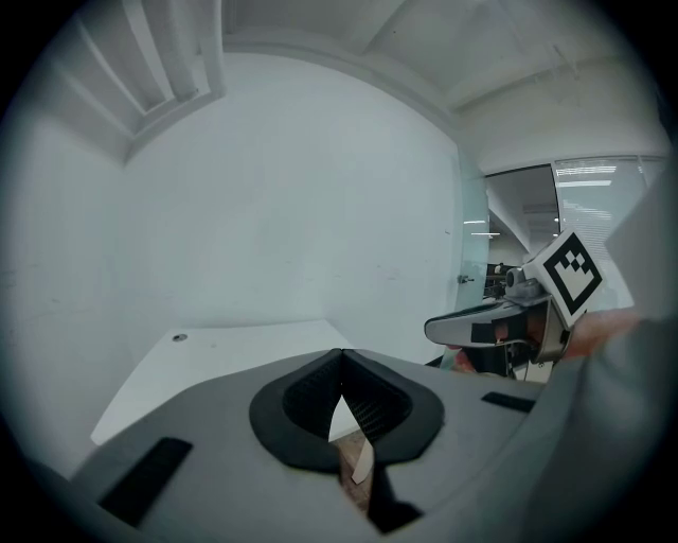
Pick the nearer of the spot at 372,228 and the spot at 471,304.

spot at 372,228

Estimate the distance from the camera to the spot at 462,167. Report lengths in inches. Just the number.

50.1

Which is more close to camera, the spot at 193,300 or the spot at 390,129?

spot at 193,300

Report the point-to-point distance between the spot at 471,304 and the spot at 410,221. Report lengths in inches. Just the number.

51.4

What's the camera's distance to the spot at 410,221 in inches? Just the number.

41.7

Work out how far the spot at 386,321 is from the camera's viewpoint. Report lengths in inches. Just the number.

41.9

